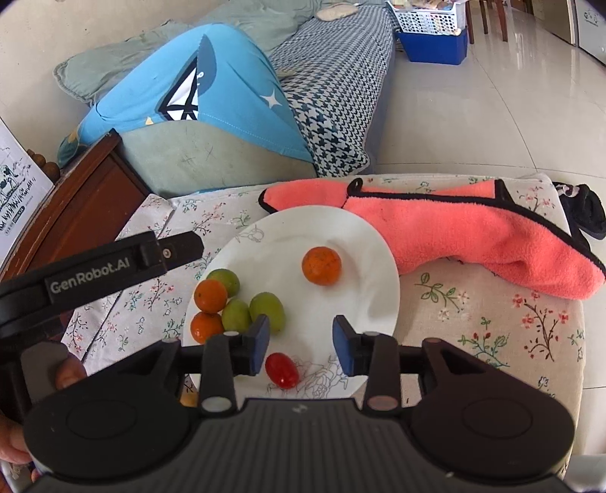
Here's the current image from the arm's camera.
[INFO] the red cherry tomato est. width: 2.1 centimetres.
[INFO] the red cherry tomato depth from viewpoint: 18.8 centimetres.
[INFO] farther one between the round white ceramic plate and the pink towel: The round white ceramic plate.
